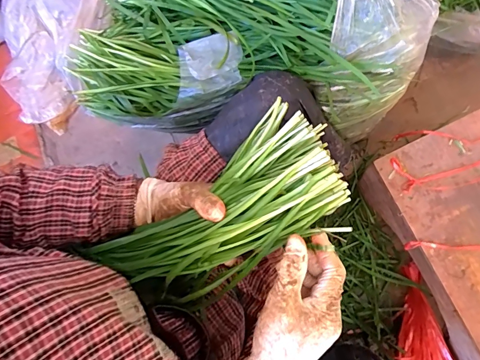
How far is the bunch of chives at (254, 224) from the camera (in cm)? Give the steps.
Edges: (124, 278), (326, 125)
Physical span ~ 29.3 cm
Apparent span = sqrt((326 - 124)**2 + (278 - 125)**2) = 253 px
Focal length ~ 350 px
Depth = focal length * physical span / apparent span = 350 * 29.3 / 253 = 40.5 cm
